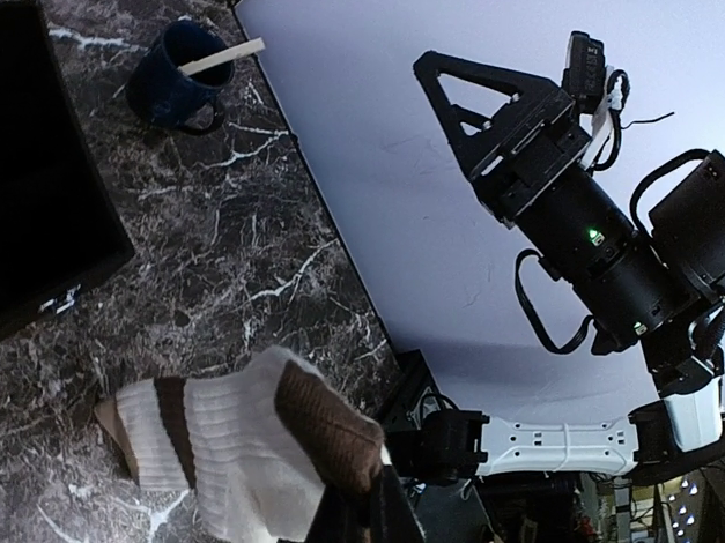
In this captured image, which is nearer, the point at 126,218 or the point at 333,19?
the point at 126,218

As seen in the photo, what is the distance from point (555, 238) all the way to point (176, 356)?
1.011 ft

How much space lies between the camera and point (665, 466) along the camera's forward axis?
1.041 feet

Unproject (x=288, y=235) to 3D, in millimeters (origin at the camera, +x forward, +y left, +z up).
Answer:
(488, 92, 45)

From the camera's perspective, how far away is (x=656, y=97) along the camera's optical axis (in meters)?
0.389

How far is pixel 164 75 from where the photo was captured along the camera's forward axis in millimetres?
300

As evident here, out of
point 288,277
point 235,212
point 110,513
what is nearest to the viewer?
point 110,513

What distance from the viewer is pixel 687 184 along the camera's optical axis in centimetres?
16.2

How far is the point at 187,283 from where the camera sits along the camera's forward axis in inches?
13.75

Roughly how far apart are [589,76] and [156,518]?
438 millimetres

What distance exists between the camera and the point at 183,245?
0.356m

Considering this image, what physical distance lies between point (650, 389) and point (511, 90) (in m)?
0.589

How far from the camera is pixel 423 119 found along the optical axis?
54.1cm

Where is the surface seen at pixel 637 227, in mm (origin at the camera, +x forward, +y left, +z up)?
(192, -160, 26)

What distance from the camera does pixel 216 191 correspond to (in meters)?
0.412

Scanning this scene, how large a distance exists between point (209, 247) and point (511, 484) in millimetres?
685

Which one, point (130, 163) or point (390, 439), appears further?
point (390, 439)

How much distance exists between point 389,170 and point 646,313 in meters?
0.455

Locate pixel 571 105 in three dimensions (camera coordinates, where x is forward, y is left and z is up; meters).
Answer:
(0.167, -0.104, 0.082)

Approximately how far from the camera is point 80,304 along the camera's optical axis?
256mm

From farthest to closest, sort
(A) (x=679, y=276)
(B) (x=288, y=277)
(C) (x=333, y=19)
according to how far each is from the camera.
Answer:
(C) (x=333, y=19) > (B) (x=288, y=277) > (A) (x=679, y=276)

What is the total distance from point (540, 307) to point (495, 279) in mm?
82

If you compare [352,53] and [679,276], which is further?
[352,53]
